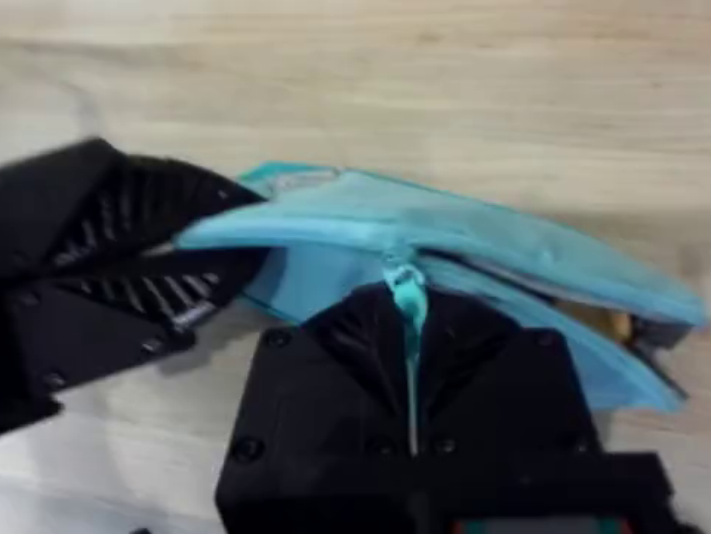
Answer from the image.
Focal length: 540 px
the bag at (520, 260) depth value:
19.8 cm
the spot at (408, 80) depth value:
29.4 cm
the spot at (434, 278) depth value:
19.7 cm
